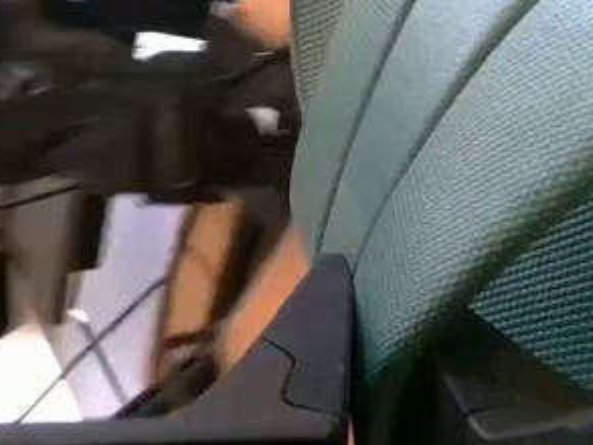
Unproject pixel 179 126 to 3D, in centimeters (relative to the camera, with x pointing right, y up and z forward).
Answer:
(-7.1, 5.9, 40.0)

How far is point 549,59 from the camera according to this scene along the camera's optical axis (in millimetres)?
75

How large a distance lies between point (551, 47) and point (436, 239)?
1.04 inches

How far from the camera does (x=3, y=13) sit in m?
0.242

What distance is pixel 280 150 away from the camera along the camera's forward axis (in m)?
0.454

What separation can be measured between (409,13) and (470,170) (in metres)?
0.032

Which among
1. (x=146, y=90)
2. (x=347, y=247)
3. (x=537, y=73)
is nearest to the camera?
(x=537, y=73)

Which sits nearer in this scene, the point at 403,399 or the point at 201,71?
the point at 403,399

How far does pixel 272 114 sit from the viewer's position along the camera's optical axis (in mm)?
472

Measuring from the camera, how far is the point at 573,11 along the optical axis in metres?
0.075

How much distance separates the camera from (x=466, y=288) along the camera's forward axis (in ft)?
0.249

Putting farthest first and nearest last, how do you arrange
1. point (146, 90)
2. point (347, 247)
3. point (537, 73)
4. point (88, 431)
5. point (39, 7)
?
point (39, 7) → point (146, 90) → point (347, 247) → point (537, 73) → point (88, 431)

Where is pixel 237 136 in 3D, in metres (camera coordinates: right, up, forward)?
(-0.039, 0.058, 0.437)

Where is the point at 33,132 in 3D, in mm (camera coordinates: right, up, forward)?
(-99, 34, 246)

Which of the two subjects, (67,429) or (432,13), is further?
(432,13)

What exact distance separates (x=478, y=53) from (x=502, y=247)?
0.027m

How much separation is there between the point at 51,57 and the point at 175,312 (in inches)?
18.67

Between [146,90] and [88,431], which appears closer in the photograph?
[88,431]

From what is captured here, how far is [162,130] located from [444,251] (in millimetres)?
337

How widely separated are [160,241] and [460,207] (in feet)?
2.174

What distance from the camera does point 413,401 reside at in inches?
3.04

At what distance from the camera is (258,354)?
0.072 metres

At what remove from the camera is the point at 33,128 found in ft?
0.805
